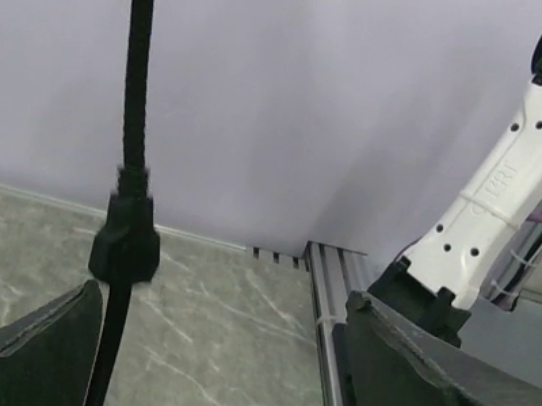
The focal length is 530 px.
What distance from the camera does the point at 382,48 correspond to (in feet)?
2.21

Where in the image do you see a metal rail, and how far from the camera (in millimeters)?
(335, 356), 572 millimeters

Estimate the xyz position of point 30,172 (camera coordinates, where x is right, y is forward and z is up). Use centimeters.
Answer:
(-34.0, 73.6, 4.3)

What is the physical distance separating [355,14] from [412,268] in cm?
34.3

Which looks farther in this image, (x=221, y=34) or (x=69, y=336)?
(x=221, y=34)

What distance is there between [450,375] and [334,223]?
0.70 meters

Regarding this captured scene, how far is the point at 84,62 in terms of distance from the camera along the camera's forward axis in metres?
0.67

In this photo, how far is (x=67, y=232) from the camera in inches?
25.05

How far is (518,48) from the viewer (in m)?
0.68

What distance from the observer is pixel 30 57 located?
2.188 feet

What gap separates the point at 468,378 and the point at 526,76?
0.70 meters

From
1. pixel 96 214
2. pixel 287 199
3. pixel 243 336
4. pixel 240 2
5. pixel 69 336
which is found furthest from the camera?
pixel 287 199

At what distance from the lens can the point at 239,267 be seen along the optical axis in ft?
2.25

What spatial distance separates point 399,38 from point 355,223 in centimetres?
26.2

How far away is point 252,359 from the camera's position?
53.8 cm

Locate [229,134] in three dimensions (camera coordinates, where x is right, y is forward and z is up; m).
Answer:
(-0.056, 0.719, 0.091)

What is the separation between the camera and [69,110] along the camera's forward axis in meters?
0.70
